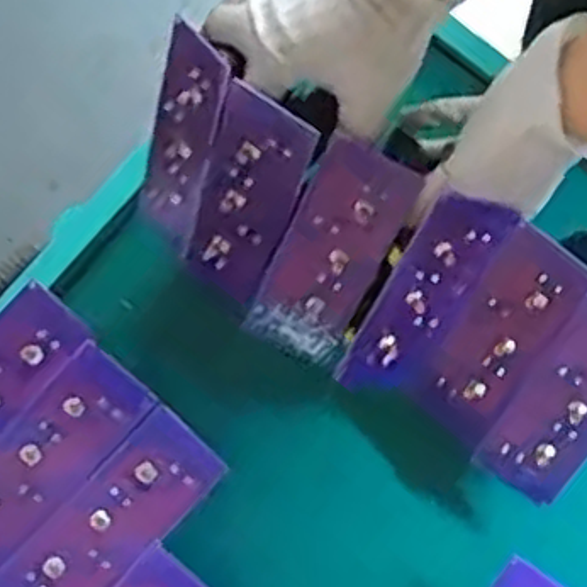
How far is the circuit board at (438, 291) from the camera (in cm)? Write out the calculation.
Opposite edges: (483, 203), (356, 389)
Real size: about 12.5 cm
Size in the image = sqrt((483 - 356)^2 + (389 - 203)^2) = 225 px
Focal length: about 1010 px
Depth = focal length * real size / size in the image = 1010 * 12.5 / 225 = 56.1 cm
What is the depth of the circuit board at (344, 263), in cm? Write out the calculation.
Opposite edges: (383, 151), (283, 348)
Real size: about 12.3 cm
Size in the image = sqrt((383 - 283)^2 + (348 - 151)^2) = 221 px
Depth = focal length * real size / size in the image = 1010 * 12.3 / 221 = 56.2 cm
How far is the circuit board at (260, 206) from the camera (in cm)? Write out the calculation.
Opposite edges: (278, 102), (212, 285)
Real size: about 10.8 cm
Size in the image = sqrt((278 - 212)^2 + (285 - 102)^2) = 195 px
Depth = focal length * real size / size in the image = 1010 * 10.8 / 195 = 55.9 cm
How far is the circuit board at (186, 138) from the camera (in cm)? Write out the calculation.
Opposite edges: (205, 38), (161, 233)
Real size: about 11.3 cm
Size in the image = sqrt((205 - 161)^2 + (233 - 38)^2) = 200 px
Depth = focal length * real size / size in the image = 1010 * 11.3 / 200 = 57.1 cm
